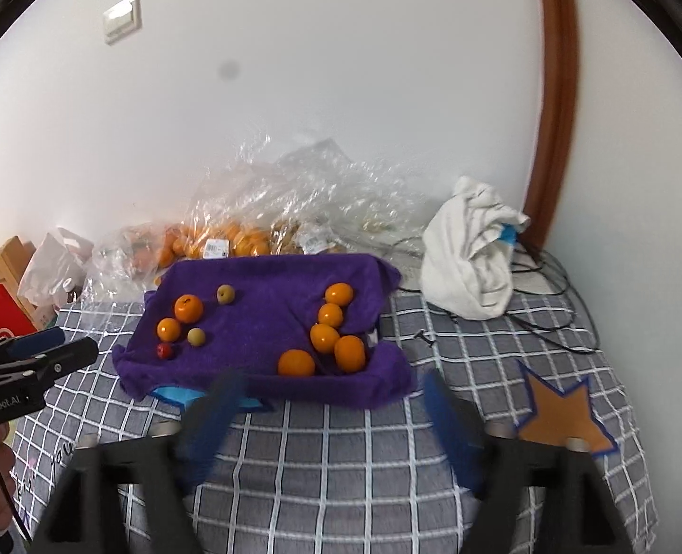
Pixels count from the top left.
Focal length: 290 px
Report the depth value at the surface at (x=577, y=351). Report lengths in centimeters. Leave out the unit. 30.6
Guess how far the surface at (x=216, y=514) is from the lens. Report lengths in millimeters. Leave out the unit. 190
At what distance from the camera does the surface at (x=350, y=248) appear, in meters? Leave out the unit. 0.451
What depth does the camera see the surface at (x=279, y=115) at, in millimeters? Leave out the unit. 443
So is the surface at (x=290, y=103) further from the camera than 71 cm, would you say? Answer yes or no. No
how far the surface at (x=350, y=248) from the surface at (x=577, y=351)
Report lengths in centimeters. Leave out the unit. 38.4
